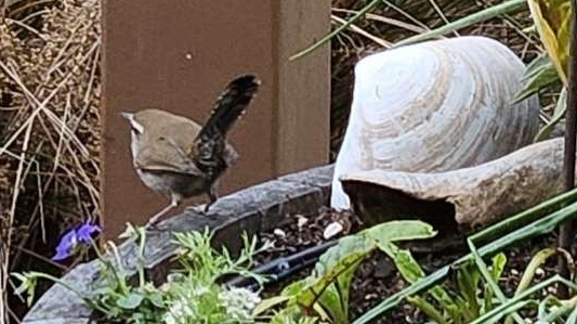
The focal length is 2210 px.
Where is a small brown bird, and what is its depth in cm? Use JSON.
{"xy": [187, 146], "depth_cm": 132.6}
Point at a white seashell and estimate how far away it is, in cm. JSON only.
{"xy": [470, 190], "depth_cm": 109.8}
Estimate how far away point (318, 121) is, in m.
1.40
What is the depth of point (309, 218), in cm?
124.5
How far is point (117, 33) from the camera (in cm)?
131.2
